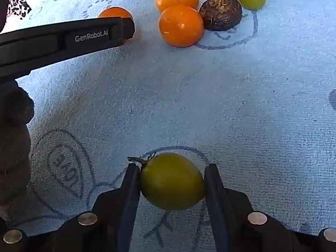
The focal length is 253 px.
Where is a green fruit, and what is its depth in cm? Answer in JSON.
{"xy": [172, 180], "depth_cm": 10.9}
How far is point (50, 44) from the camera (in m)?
0.11
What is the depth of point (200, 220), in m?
0.13
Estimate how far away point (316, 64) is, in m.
0.17
